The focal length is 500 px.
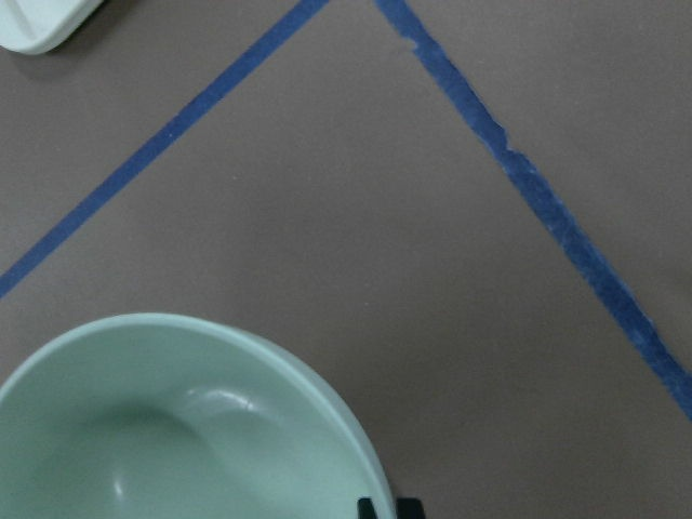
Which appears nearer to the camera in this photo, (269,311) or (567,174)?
(567,174)

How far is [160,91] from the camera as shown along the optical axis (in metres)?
0.239

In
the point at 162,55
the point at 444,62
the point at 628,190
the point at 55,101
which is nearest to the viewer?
the point at 628,190

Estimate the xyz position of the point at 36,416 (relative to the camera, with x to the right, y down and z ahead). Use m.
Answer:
(-0.111, 0.057, 0.177)

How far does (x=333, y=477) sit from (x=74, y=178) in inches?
7.64

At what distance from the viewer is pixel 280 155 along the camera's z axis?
0.218 m

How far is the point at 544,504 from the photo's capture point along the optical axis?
0.181 metres

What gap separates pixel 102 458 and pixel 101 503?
0.056ft

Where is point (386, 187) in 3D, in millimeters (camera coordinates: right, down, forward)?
(16, -28, 202)

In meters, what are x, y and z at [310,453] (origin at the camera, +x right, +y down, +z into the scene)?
(-0.013, 0.072, 0.184)

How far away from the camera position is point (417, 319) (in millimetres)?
197

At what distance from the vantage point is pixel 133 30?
0.245m

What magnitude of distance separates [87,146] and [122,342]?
12.7 centimetres

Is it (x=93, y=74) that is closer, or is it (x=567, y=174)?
(x=567, y=174)

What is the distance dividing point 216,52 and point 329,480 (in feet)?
0.621

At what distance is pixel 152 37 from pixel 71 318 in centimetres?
14.5

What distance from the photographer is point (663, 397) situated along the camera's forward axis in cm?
17.0

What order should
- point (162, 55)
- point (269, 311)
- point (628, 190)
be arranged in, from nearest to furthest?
point (628, 190) < point (269, 311) < point (162, 55)

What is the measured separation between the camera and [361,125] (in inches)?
8.13

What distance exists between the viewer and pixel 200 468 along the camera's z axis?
0.195 m

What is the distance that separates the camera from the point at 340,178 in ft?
0.685

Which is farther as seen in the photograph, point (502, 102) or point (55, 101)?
point (55, 101)

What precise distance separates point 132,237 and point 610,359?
21.2cm
